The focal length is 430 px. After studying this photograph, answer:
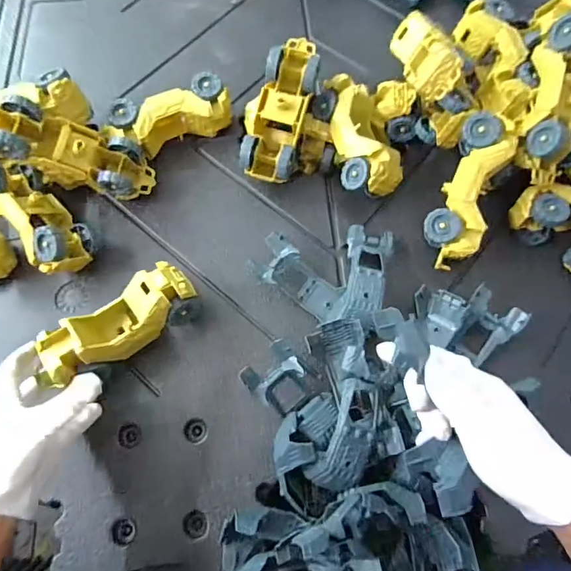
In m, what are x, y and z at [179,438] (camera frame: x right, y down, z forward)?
(-0.113, 0.163, 0.464)

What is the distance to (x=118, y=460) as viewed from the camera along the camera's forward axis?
18.10 inches

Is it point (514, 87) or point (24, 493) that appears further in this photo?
point (514, 87)

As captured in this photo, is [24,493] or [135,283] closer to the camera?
[24,493]

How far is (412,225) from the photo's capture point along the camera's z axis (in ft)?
1.740

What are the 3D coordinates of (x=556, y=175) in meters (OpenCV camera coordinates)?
(0.311, -0.126, 0.495)

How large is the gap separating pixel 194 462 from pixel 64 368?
0.163 m

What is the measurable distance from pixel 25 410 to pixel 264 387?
0.693 feet

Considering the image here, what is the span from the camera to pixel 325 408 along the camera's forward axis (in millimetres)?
431

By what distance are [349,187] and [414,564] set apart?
1.315ft

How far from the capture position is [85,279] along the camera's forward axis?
516 millimetres

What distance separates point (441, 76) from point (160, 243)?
1.244 ft

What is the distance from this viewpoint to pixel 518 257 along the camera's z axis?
53.2cm

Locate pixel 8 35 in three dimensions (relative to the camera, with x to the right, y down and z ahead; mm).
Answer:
(-412, -373, 642)

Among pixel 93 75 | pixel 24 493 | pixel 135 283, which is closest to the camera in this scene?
pixel 24 493

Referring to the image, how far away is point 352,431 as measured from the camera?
398mm

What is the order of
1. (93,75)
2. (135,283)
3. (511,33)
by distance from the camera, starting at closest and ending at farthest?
(135,283)
(511,33)
(93,75)

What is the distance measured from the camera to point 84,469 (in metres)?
0.455

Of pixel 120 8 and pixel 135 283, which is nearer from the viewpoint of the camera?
pixel 135 283

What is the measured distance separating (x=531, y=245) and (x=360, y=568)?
1.346 ft

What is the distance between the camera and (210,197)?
1.814ft

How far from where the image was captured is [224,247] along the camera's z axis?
0.533 metres

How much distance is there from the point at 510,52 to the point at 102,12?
1.932 feet
